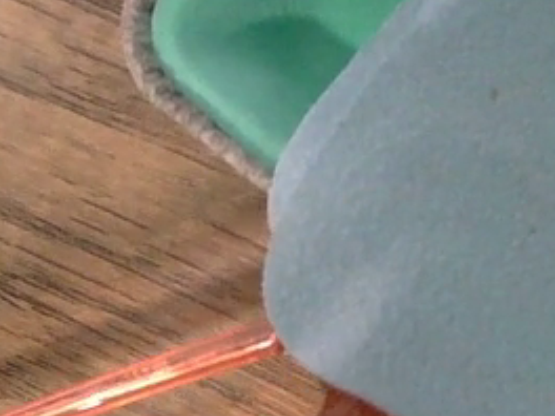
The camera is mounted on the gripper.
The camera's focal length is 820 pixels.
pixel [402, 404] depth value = 70 millimetres
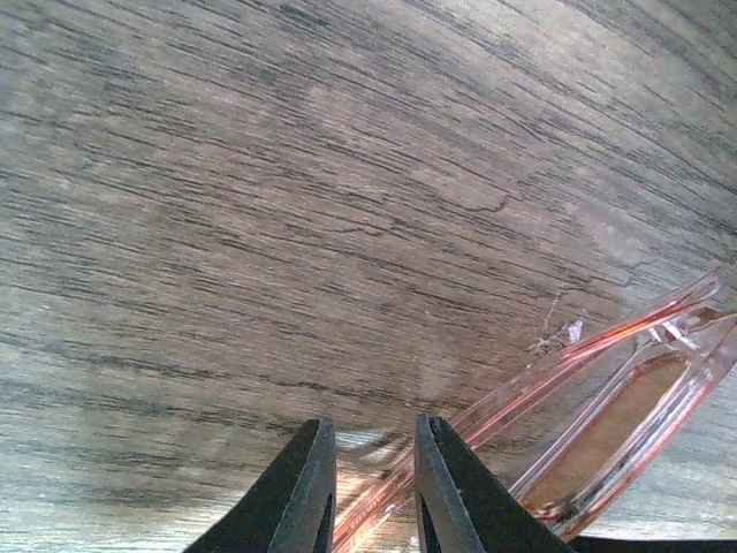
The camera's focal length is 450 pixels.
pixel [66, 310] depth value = 75 millimetres
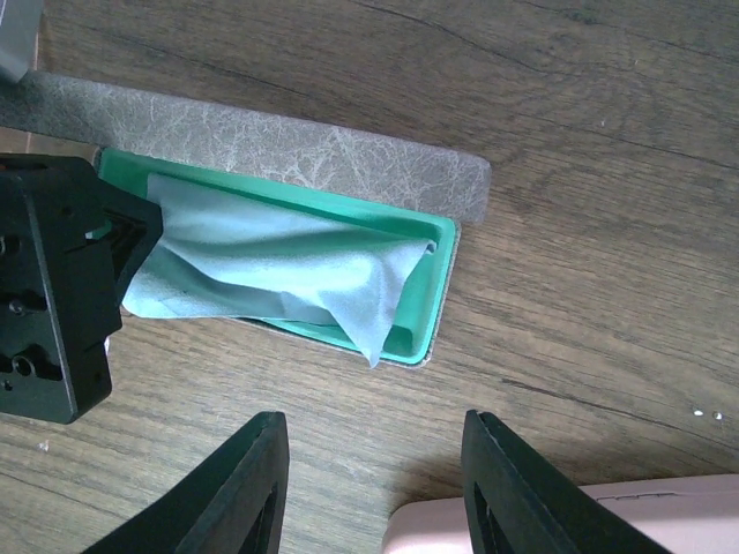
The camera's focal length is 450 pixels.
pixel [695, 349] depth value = 189 millimetres
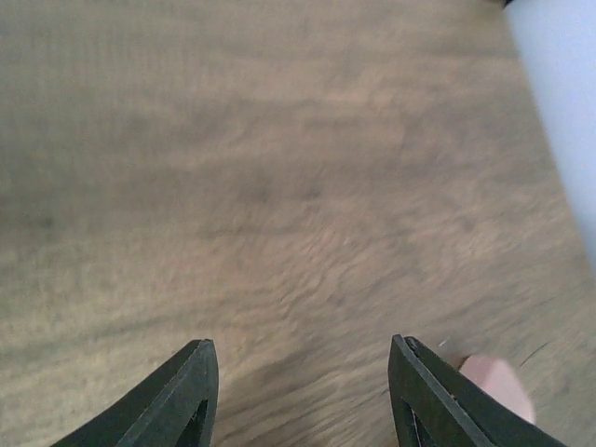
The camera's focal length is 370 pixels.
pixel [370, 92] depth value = 339 millimetres
